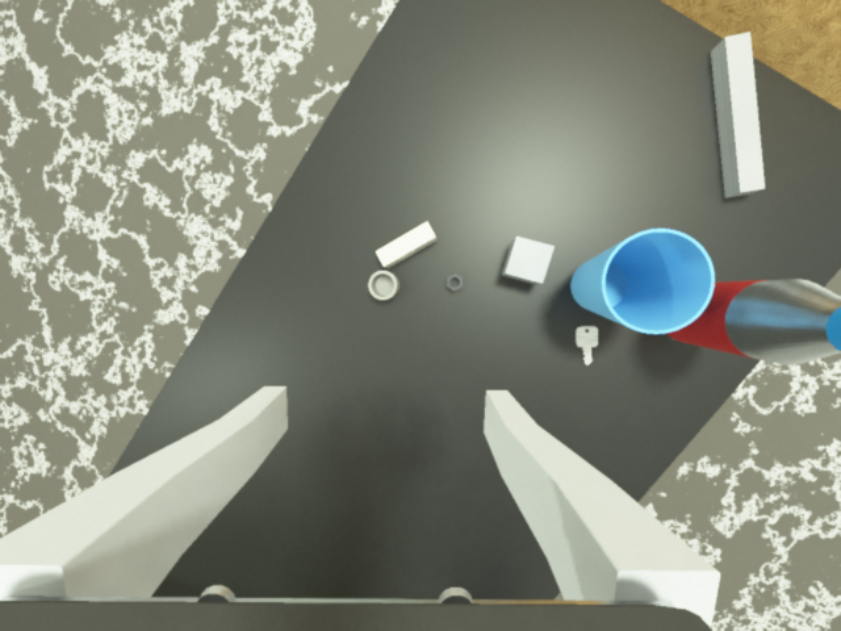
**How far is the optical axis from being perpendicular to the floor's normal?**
~82 degrees.

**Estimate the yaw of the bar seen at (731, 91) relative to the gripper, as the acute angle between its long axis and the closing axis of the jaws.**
~81 degrees.

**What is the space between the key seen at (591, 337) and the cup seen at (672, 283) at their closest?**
~1.5 centimeters.

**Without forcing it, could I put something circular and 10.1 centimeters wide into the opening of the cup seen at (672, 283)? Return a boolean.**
False

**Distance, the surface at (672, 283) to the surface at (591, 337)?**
~9.5 centimeters.

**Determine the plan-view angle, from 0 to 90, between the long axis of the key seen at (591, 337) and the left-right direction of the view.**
~88 degrees.

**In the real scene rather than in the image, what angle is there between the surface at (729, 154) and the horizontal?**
~89 degrees.

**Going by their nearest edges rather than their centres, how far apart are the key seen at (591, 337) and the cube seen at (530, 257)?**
~6.2 centimeters.

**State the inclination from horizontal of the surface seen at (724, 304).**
~90 degrees.

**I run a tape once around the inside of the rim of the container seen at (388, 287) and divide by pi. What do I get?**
~2.4 centimeters.

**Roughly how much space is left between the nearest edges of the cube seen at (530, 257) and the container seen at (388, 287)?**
~10.9 centimeters.

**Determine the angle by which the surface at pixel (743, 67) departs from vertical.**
~90 degrees.

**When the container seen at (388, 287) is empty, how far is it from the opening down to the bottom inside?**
~1.7 centimeters.

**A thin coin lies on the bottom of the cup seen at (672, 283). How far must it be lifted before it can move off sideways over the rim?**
~10.8 centimeters.

